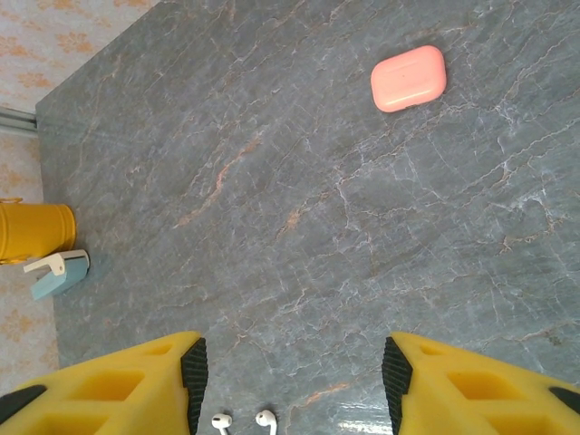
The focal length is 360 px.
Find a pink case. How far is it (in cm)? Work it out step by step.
Location: (410, 79)
Edges: (372, 90), (444, 68)
Size in the image = sqrt((444 - 372)^2 + (90 - 68)^2) = 75 px
True size: about 5.9 cm
Distance = focal length * true size / size in the image = 360 * 5.9 / 75 = 28.3 cm
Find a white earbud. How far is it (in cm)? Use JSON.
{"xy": [265, 419], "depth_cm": 37.0}
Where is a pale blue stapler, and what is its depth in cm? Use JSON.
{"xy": [69, 266], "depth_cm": 55.1}
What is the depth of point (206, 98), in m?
0.438
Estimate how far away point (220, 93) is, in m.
0.426
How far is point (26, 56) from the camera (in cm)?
55.7
